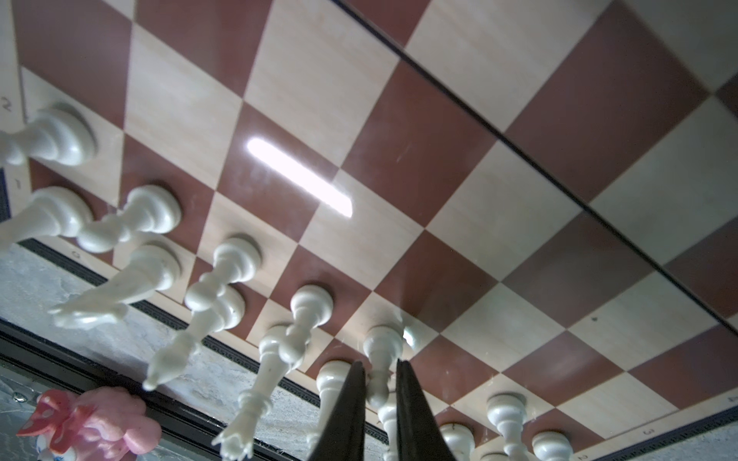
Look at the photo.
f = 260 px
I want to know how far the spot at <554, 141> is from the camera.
Roughly 2.6 in
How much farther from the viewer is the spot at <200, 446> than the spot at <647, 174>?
Roughly 5.6 in
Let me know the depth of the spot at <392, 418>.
Roughly 4.5 in
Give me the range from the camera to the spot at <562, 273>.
Roughly 3.2 in
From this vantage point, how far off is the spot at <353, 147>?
Roughly 2.9 in
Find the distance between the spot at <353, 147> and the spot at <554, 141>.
Roughly 2.0 in
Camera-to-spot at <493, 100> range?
Roughly 2.5 in
